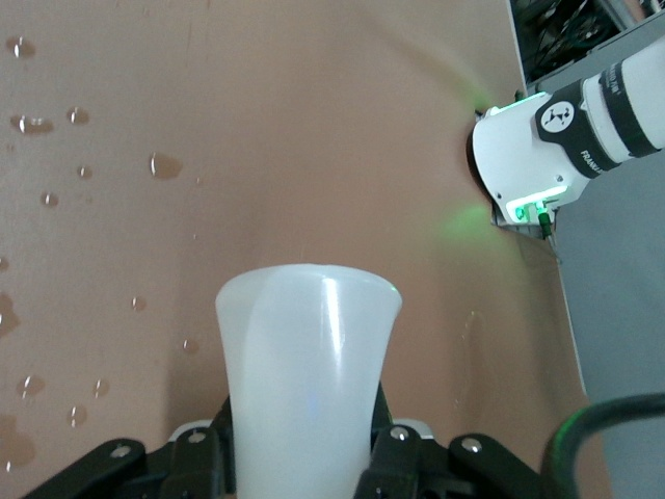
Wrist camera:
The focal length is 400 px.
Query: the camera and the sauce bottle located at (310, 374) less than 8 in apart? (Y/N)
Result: Y
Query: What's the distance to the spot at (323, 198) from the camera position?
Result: Maybe 14.5 in.
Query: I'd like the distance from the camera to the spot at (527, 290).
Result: The depth is 22.7 in.
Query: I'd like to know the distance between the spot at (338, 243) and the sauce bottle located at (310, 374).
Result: About 9.8 in apart.
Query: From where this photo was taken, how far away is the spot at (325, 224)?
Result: That's 14.3 in.
